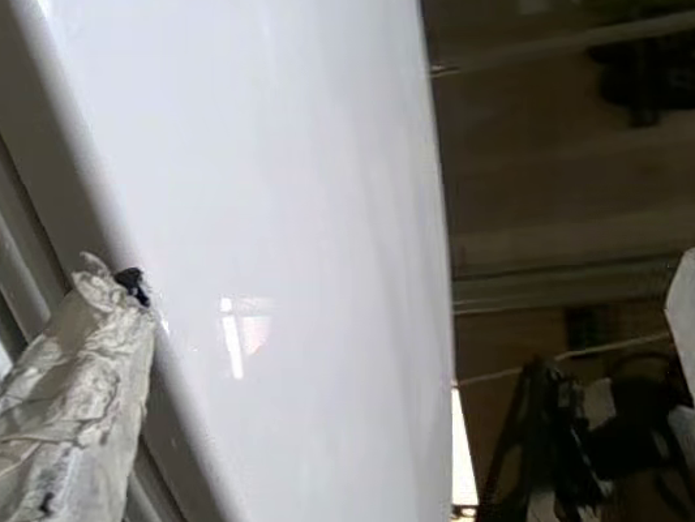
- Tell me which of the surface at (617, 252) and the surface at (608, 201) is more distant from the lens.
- the surface at (608, 201)
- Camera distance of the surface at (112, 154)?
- 19cm
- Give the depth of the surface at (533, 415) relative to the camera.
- 74cm
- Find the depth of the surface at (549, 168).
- 192cm
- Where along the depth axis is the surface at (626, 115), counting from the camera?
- 185cm
